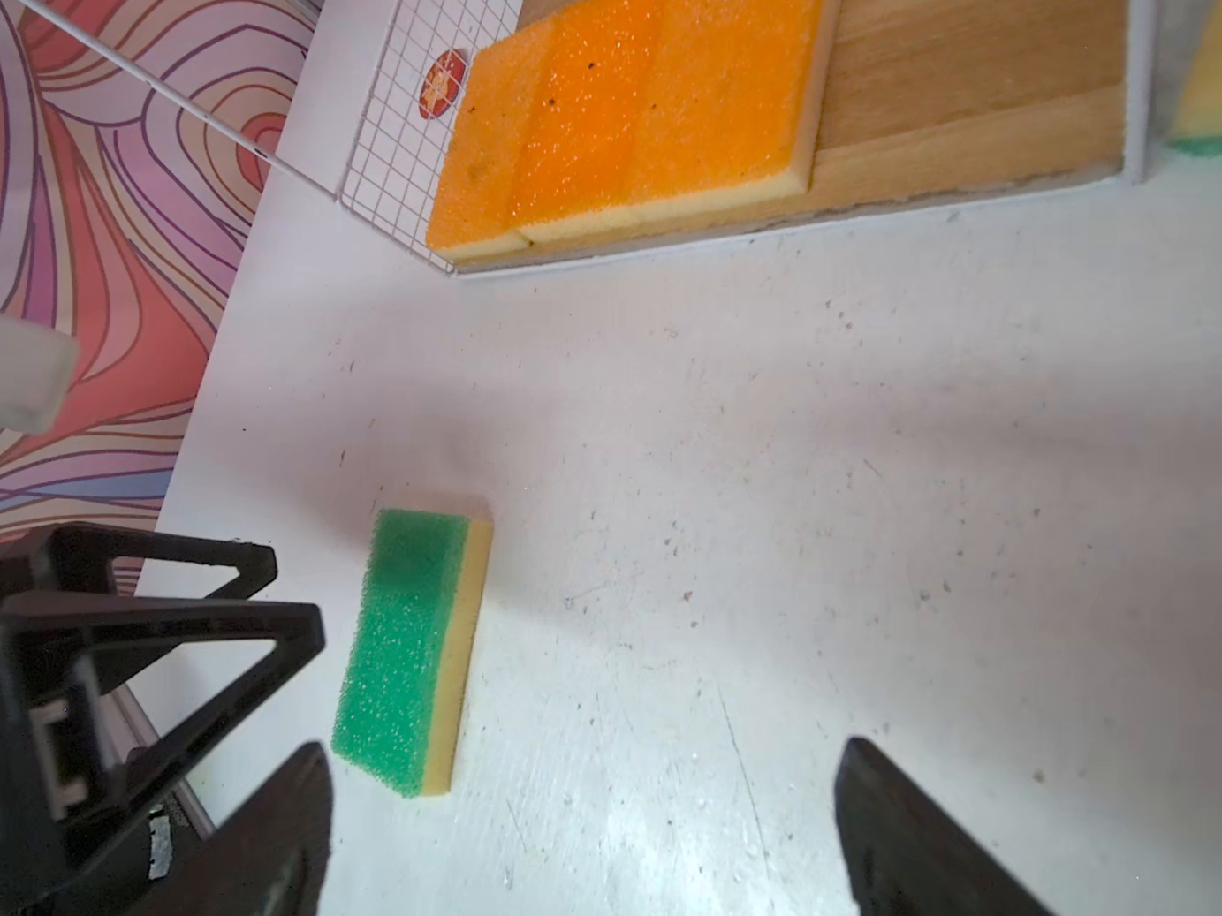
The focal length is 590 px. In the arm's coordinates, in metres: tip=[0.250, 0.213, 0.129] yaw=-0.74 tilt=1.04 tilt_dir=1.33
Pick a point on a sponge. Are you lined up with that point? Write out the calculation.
Sponge: at (405, 684)
Where the gripper would land if lowered vertically: (811, 735)
Offset right in the picture ~ -0.175 m
Offset up in the picture ~ 0.016 m
Picture right, in the arm's axes = (cos(yaw), sin(yaw)) = (cos(-0.74), sin(-0.74)) = (0.738, -0.674)
Picture up, in the arm's axes = (-sin(yaw), cos(yaw)) = (0.674, 0.738)
Move = offset right * picture right + offset up * picture up = -0.175 * (0.738, -0.674) + 0.016 * (0.674, 0.738) = (-0.118, 0.130) m
Goal = tip + move = (0.250, 0.213) + (-0.118, 0.130) = (0.132, 0.343) m
Length of the move = sqrt((-0.118)**2 + 0.130**2) = 0.176 m
Lined up (within 0.02 m)? 0.176 >= 0.02, so no
